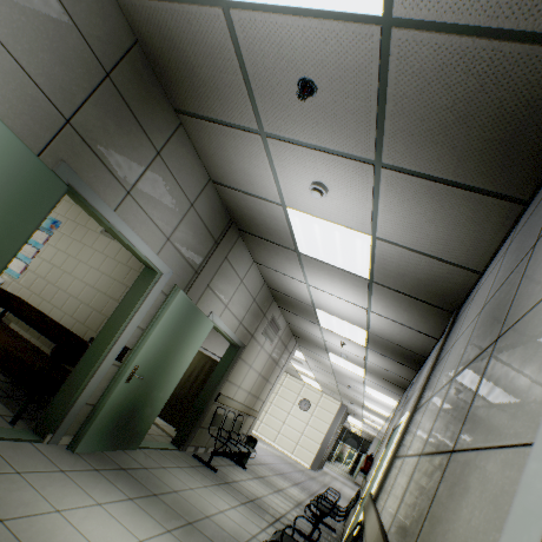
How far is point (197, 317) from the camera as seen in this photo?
5.00 m

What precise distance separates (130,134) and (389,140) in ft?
7.01

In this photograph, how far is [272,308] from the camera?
25.5ft

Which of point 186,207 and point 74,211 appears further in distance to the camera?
point 74,211

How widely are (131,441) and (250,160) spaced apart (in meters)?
3.80

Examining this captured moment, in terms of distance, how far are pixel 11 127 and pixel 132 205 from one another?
1.21 meters

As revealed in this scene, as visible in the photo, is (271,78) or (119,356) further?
(119,356)

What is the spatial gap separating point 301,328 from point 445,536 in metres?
7.62

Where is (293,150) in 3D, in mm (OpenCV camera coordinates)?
(185, -984, 3189)

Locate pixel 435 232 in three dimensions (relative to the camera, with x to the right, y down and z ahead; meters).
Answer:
(1.34, -0.30, 3.16)

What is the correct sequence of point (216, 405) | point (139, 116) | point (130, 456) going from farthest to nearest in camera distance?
point (216, 405), point (130, 456), point (139, 116)

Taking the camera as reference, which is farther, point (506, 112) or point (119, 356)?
point (119, 356)

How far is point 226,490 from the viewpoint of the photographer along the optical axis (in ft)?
18.6

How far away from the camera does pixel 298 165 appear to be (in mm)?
3335

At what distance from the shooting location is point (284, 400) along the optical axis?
18251 mm

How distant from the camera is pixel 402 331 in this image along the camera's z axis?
5.47 meters

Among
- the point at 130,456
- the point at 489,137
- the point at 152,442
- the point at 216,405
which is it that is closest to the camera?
the point at 489,137

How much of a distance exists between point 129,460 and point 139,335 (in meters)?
1.63

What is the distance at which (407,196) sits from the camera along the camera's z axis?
9.70ft

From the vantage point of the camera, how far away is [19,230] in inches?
103

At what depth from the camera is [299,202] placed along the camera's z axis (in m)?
3.85

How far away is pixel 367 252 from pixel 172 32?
2.60 m

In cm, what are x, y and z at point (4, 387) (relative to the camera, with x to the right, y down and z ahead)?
(-331, 145, 450)
